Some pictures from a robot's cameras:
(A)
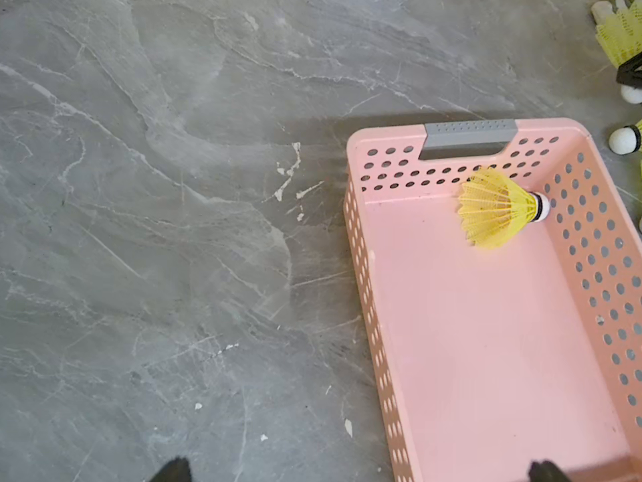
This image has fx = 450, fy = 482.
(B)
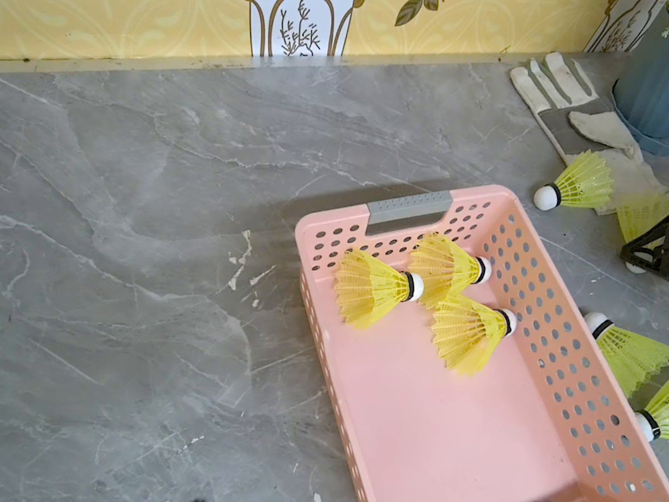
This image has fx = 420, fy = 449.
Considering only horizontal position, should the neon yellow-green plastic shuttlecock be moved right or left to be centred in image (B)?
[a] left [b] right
[a] left
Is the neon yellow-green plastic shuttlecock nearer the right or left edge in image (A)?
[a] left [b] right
[b] right
